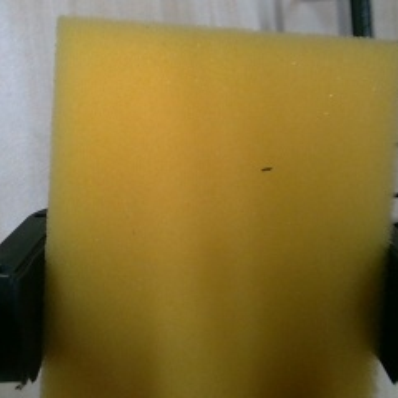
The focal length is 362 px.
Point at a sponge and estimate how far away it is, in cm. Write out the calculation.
Pixel: (222, 216)
Opposite edges: (49, 207), (390, 224)
Span in pixels = √((390 - 49)² + (224 - 207)²) = 341 px
Actual span ≈ 6.2 cm
Depth = focal length · actual span / span in pixels = 362 · 6.2 / 341 = 6.6 cm
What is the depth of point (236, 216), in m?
0.06
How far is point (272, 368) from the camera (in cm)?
6.4
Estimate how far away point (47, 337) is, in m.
0.07
